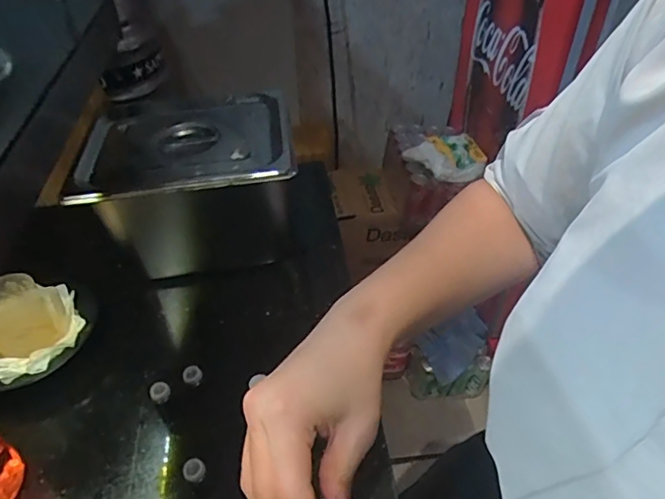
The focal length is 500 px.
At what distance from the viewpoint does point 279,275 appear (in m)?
0.824

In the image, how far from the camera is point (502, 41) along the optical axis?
1253mm

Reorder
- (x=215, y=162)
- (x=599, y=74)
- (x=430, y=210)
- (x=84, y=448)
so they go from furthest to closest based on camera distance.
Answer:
(x=430, y=210)
(x=215, y=162)
(x=84, y=448)
(x=599, y=74)

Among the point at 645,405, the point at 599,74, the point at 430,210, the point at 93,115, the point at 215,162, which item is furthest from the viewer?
the point at 430,210

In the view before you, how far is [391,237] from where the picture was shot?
5.073 feet

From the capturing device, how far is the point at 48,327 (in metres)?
0.756

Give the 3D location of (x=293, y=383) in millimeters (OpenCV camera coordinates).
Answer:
(-23, 79, 296)

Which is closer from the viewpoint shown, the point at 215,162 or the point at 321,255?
the point at 215,162

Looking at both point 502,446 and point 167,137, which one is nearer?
point 502,446

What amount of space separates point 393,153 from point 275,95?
0.764 meters

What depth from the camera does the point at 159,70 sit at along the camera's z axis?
1110mm

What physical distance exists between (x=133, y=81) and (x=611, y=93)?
38.05 inches

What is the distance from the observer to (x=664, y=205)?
23.1cm

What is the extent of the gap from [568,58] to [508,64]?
276mm

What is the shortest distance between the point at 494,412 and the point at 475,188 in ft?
0.716

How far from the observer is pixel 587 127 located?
0.337 metres

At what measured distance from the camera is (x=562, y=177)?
36.8 cm

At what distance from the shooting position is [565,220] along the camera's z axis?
0.383 m

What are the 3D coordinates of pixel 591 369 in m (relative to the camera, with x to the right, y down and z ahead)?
(0.135, 0.062, 0.261)

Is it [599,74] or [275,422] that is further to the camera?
[599,74]

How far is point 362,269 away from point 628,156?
1.301 metres

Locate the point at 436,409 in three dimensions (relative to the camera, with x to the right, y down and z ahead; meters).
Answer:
(0.314, 0.484, 1.518)

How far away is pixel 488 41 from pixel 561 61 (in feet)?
1.279
